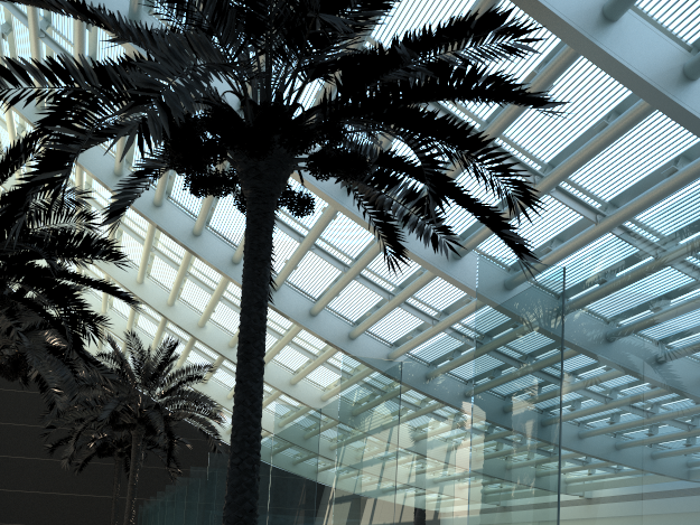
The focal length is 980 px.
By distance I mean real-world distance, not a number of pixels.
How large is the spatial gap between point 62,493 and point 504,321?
33.9m

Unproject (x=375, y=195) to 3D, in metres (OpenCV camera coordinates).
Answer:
(0.26, -0.64, 9.90)

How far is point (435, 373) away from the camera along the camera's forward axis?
7.13 meters

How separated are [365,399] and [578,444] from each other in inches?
123

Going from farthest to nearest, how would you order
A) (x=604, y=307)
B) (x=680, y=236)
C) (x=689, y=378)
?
(x=604, y=307), (x=680, y=236), (x=689, y=378)

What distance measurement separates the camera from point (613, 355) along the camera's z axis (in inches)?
184

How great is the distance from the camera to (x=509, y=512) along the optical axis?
487cm

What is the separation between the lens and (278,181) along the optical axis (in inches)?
339

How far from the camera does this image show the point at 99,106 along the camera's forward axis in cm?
760

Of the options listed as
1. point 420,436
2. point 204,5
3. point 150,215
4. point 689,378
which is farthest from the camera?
point 150,215

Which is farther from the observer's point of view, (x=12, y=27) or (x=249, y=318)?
(x=12, y=27)

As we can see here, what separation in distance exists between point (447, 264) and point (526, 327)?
32.5 ft

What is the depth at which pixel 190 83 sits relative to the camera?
23.1 ft

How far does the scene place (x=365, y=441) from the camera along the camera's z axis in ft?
25.2

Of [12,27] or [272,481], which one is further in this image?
[12,27]

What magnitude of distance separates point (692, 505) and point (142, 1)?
12.2 m

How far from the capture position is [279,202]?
9430mm

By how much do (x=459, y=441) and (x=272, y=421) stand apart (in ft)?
85.8

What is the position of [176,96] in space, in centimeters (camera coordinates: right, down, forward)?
(-116, -109, 691)

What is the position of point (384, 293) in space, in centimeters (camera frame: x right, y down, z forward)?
(64, 59, 1807)

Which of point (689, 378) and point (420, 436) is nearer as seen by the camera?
point (689, 378)

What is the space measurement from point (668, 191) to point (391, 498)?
5509 mm

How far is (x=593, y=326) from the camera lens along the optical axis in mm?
4912
